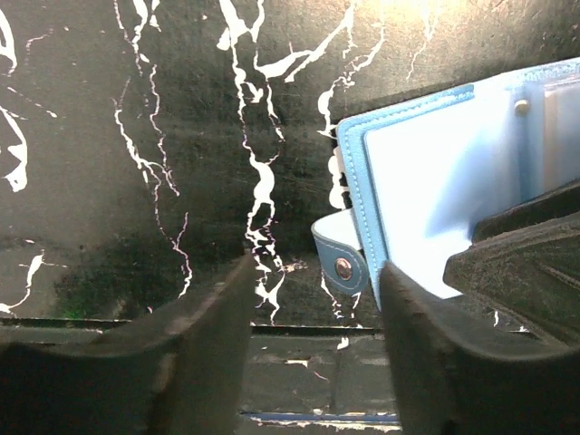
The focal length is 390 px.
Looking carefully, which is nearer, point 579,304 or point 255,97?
point 579,304

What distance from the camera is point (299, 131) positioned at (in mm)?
166

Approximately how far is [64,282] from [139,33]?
0.123m

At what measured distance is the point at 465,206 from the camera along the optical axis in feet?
0.553

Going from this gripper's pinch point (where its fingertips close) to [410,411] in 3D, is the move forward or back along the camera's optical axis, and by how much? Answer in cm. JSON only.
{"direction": "back", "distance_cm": 5.3}

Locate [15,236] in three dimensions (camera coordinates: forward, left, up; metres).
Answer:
(0.189, 0.126, -0.009)

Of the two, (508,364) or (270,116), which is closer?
(508,364)

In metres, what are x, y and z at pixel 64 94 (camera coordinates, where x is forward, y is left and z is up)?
(0.162, 0.089, 0.049)

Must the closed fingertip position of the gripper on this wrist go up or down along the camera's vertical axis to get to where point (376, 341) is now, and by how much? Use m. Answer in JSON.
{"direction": "down", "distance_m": 0.050}

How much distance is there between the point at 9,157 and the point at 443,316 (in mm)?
182

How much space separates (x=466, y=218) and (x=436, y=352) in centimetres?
11.3

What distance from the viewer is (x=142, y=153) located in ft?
0.562

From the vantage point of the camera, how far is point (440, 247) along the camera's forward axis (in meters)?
0.175

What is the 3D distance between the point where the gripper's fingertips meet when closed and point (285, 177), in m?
0.046

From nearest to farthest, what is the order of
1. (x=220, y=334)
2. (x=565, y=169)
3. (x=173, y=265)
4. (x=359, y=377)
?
(x=220, y=334) < (x=565, y=169) < (x=173, y=265) < (x=359, y=377)

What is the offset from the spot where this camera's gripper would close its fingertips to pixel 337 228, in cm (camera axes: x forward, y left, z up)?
(3.0, -1.3, 1.4)

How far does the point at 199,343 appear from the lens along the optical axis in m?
0.091

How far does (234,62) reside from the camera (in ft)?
0.510

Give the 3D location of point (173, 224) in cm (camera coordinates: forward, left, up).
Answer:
(18.4, 5.3, -0.3)

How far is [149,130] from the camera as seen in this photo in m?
0.167

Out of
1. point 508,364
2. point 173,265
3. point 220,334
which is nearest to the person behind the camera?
point 508,364

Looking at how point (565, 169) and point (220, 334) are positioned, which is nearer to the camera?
point (220, 334)

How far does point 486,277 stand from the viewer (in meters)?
0.137

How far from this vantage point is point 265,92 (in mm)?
160

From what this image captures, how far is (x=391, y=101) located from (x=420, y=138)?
1.9 centimetres

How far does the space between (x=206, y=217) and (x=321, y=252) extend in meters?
0.055

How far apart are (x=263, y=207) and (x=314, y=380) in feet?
0.372
